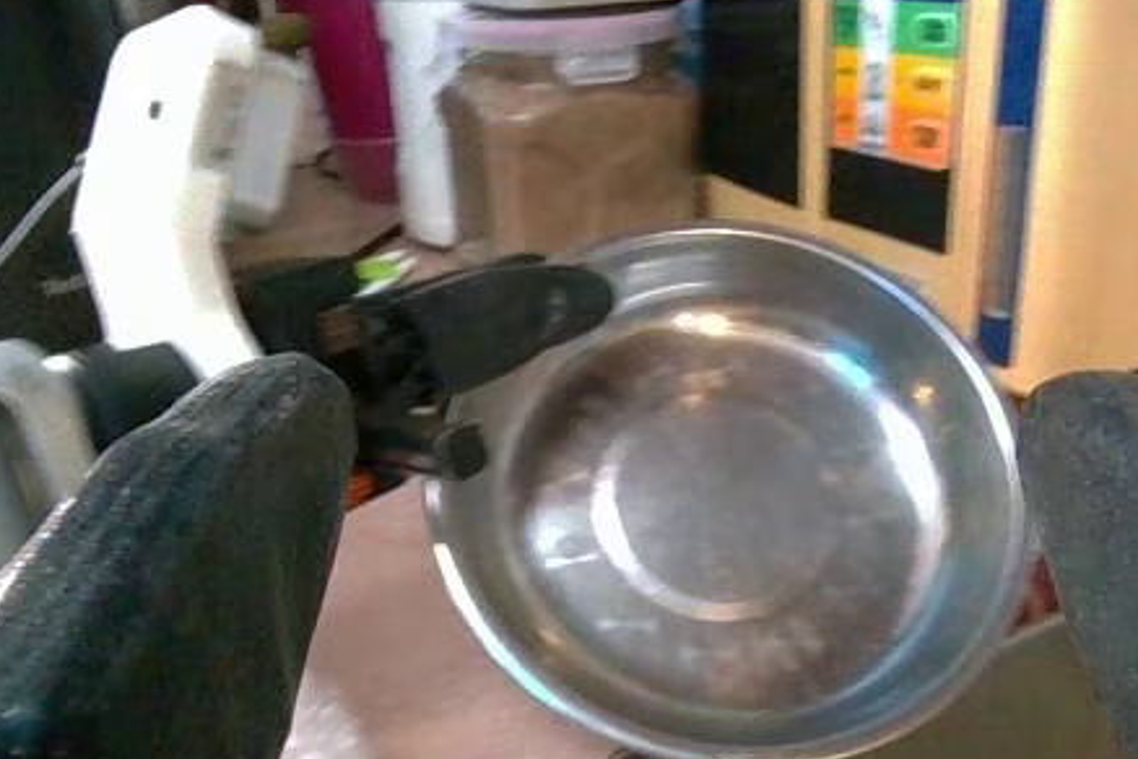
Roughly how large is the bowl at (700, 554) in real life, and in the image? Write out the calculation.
True size ≈ 14.1 cm
Edges: (568, 713), (917, 297)
Size in pixels = √((917 − 568)² + (713 − 297)²) = 543 px
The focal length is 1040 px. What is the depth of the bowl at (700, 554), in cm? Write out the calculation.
Distance from the camera = focal length × true size ÷ size in pixels = 1040 × 14.1 ÷ 543 = 27.0 cm
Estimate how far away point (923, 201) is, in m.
0.397
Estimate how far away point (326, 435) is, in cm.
9.4
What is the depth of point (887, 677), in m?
0.269
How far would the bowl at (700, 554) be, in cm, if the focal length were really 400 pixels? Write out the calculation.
Distance from the camera = focal length × true size ÷ size in pixels = 400 × 14.1 ÷ 543 = 10.4 cm
